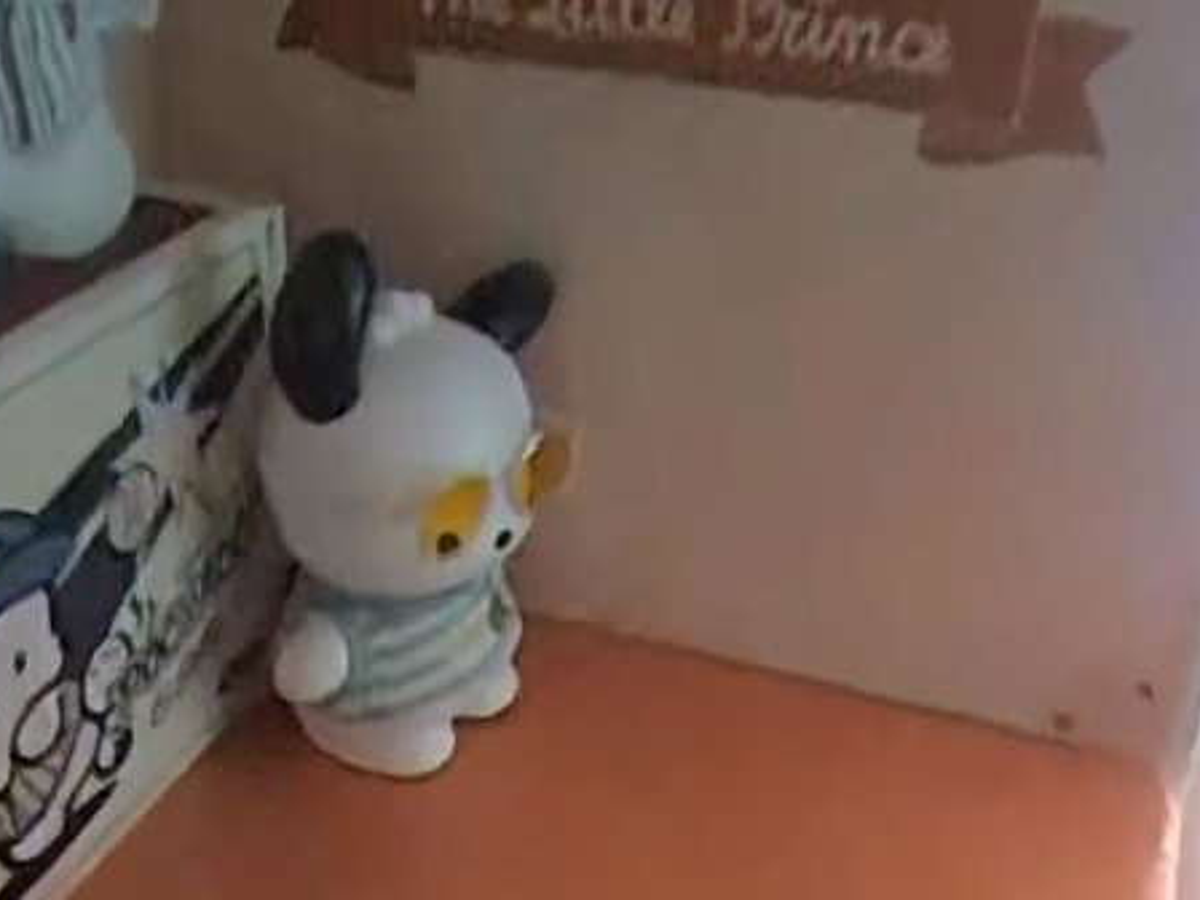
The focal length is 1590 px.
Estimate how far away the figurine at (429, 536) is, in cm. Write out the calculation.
Edges: (497, 268), (411, 779)
Real size ≈ 17.6 cm
Size in pixels = √((497 - 411)² + (779 - 268)²) = 518 px
Depth = focal length · real size / size in pixels = 1590 · 17.6 / 518 = 54.0 cm
